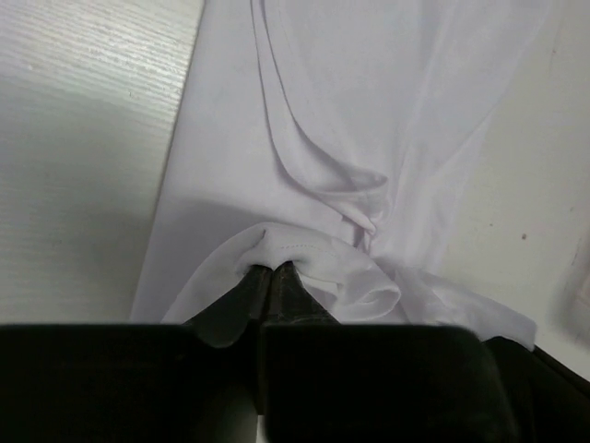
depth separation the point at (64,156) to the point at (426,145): 0.091m
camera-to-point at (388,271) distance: 0.256m
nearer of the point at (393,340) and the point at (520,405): the point at (393,340)
